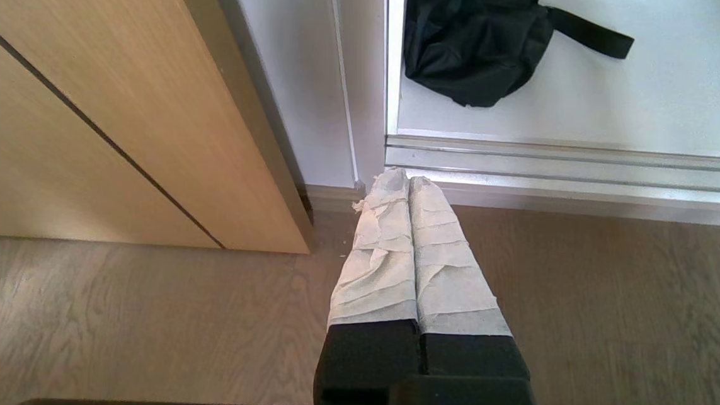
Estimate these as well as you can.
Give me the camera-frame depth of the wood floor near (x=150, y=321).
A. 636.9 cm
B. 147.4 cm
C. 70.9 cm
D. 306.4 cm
C. 70.9 cm
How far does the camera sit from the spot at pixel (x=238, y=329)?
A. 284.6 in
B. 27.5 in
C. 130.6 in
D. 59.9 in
B. 27.5 in
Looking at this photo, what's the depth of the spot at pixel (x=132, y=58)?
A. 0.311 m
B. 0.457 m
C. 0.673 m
A. 0.311 m
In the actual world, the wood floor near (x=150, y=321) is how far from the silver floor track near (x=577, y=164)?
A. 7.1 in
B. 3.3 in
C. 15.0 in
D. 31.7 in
D. 31.7 in
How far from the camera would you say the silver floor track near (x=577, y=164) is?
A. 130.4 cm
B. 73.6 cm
B. 73.6 cm
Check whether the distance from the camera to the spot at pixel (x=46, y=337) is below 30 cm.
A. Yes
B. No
B. No
